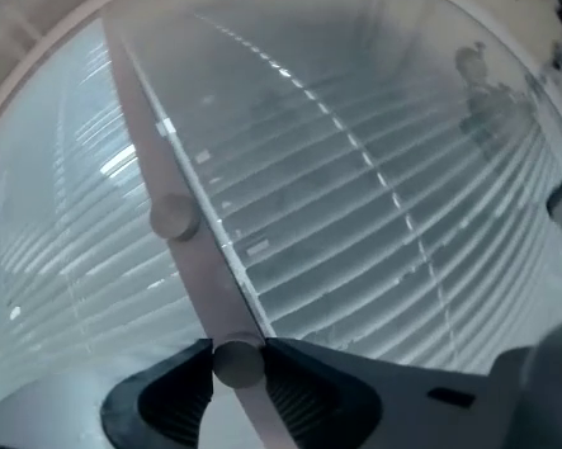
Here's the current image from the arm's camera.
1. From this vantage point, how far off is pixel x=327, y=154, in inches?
roughly 6.8 in
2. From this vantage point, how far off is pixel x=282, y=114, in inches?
roughly 7.1 in
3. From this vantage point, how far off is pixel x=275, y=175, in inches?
roughly 6.5 in
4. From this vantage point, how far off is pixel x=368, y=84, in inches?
roughly 7.7 in
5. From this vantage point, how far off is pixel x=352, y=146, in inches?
roughly 6.9 in
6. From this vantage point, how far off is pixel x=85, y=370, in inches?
roughly 4.0 in
